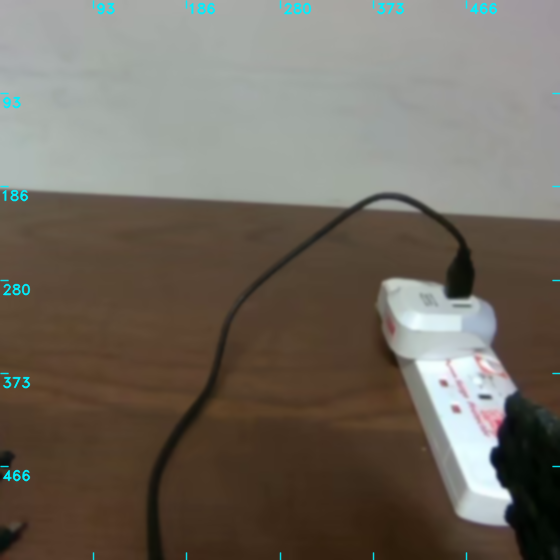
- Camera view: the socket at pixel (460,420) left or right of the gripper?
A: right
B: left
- A
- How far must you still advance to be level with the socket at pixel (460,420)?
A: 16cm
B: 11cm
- A
